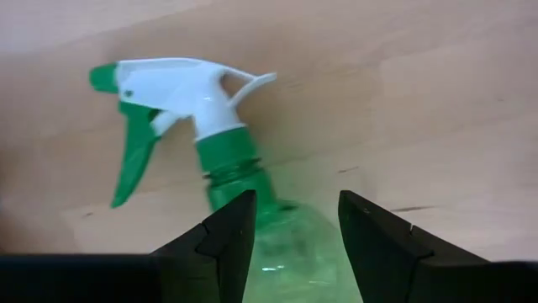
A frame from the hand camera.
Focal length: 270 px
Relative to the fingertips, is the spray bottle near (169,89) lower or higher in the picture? The spray bottle near (169,89) is higher in the picture.
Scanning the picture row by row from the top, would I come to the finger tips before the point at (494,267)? Yes.
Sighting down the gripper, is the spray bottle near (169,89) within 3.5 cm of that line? No.
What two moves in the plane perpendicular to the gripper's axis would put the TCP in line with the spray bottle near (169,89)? Move 58 mm to the left and 40 mm up.
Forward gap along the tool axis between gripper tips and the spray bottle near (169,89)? About 34 mm along the axis.
